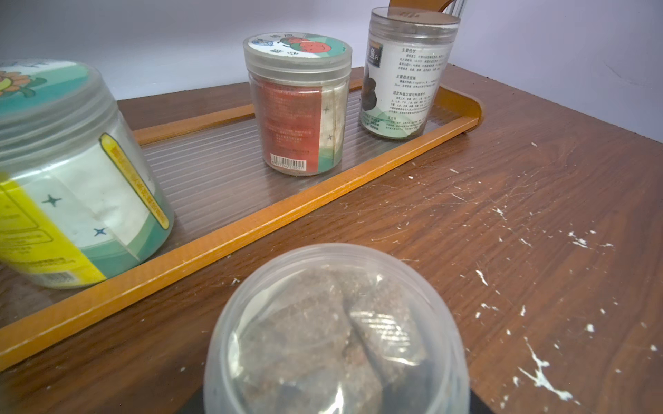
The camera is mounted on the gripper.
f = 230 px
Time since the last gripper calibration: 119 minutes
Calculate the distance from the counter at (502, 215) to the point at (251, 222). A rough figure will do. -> 23 centimeters.
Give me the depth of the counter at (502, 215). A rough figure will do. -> 23 centimeters.
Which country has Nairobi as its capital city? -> Nairobi is the capital of Kenya.
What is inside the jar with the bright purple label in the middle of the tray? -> The middle jar's label is red, not purple.
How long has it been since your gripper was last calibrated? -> It has been 119 minutes since my gripper was last calibrated.
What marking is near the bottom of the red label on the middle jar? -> A barcode.
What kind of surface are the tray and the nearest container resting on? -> A brown wood-grain tabletop.
